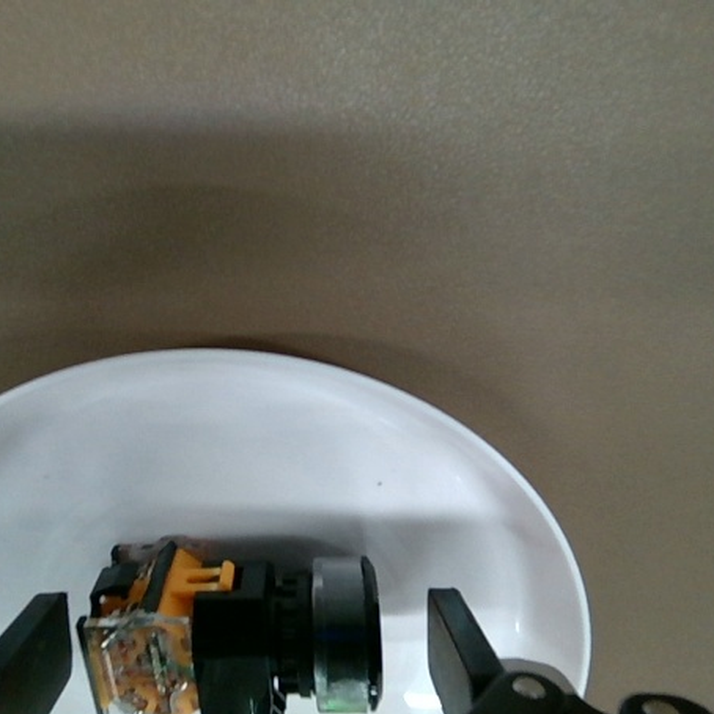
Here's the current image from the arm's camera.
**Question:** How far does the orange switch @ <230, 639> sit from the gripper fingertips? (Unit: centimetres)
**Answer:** 3.1

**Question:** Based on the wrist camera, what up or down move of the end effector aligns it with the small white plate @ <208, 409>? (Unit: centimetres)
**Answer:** up by 5.5

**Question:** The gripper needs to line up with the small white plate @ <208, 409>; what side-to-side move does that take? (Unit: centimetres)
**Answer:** left by 0.8

